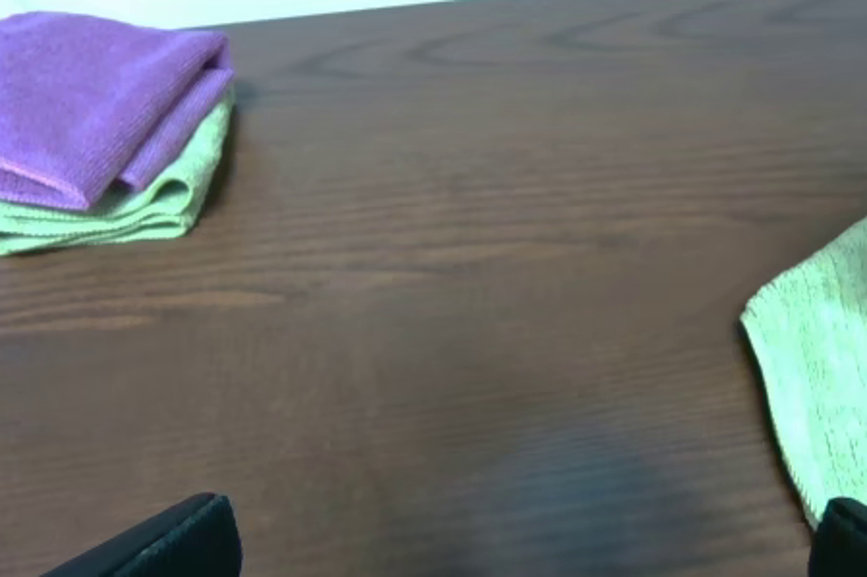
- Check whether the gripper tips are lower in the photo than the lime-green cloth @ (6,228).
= yes
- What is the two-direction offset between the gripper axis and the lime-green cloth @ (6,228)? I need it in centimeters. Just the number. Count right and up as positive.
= (-26.0, -3.0)
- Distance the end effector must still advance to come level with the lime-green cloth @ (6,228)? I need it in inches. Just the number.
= 9.0
